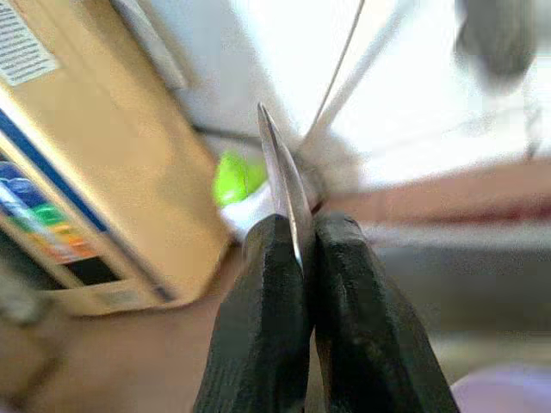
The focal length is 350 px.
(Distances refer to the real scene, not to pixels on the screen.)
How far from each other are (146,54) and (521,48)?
313mm

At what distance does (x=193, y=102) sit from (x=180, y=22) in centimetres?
7.7

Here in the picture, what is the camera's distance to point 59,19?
10.08 inches

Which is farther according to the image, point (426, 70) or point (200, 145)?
point (200, 145)

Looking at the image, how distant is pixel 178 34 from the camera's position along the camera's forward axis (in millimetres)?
333

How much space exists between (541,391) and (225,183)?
26.9 centimetres

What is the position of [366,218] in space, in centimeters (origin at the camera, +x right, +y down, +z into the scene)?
(8.8, 1.6, 33.4)

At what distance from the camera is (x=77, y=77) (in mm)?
258

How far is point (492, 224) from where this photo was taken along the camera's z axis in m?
0.260

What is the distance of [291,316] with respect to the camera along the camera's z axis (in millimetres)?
61

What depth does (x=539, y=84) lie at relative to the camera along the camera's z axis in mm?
270

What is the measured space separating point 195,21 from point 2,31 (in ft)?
0.502

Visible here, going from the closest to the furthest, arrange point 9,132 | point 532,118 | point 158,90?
1. point 9,132
2. point 532,118
3. point 158,90

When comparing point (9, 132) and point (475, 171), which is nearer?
point (9, 132)

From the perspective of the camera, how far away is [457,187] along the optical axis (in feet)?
1.008

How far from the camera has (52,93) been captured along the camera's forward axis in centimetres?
24.1

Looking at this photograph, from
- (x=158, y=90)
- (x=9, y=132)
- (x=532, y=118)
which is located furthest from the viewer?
(x=158, y=90)

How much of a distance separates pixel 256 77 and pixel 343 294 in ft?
1.004

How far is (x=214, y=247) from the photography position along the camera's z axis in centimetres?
33.8

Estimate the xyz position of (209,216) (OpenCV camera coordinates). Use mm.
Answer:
(-65, 15, 345)

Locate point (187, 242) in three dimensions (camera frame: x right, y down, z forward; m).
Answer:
(-0.079, 0.036, 0.312)

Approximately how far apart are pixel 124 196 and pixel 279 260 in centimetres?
23.5
